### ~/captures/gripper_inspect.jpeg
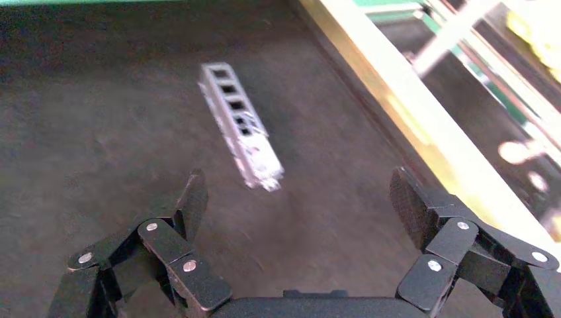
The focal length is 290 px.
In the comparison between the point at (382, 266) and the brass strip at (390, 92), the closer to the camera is the point at (382, 266).
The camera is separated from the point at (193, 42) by 12.9 inches.
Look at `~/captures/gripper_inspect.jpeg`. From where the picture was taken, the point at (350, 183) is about 12.7 inches away.
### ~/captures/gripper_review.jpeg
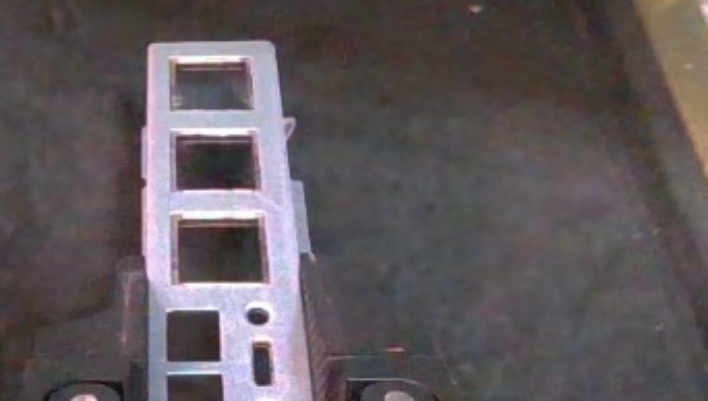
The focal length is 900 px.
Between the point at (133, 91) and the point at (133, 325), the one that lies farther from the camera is the point at (133, 91).
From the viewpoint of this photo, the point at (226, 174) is 7.8 inches away.
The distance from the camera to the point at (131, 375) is 4.9 inches.
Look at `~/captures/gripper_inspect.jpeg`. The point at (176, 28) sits 12.9 inches from the camera.
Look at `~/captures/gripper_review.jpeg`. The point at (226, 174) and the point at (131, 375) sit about 3.2 inches from each other.
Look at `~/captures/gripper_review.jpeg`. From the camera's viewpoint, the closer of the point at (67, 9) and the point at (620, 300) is the point at (67, 9).
